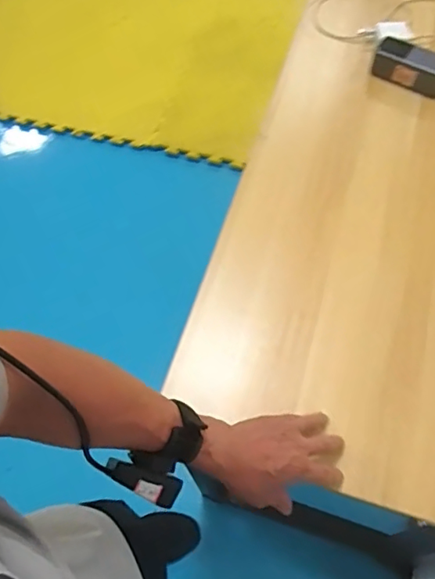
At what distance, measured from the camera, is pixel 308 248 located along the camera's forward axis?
770 mm

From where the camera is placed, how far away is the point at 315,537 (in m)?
1.258

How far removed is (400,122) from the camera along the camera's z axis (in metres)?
0.893

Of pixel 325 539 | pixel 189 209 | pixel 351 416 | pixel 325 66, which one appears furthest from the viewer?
pixel 189 209

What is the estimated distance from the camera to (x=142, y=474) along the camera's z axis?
19.67 inches

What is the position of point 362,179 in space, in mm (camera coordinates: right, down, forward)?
(227, -174, 827)

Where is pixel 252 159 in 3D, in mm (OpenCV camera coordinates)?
(56, -214, 854)

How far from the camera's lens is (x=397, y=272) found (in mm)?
758

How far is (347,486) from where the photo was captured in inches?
24.33

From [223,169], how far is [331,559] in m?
1.202

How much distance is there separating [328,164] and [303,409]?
1.290ft

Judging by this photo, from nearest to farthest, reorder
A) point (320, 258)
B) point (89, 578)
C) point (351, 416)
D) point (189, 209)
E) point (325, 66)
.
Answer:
point (89, 578) → point (351, 416) → point (320, 258) → point (325, 66) → point (189, 209)

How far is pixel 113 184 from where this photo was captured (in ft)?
6.398

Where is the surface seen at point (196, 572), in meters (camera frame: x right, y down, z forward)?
(-0.050, 0.657, 1.265)

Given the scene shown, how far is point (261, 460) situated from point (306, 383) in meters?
0.168

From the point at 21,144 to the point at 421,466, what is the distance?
1.858 metres

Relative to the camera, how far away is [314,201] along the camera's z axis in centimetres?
80.3

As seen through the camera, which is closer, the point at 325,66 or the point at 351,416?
the point at 351,416

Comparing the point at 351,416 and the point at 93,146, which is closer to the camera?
the point at 351,416

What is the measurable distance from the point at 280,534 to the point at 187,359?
76.2 cm

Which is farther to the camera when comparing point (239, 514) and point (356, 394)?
point (239, 514)

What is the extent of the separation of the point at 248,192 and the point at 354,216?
0.543ft

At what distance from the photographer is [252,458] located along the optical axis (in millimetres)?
534
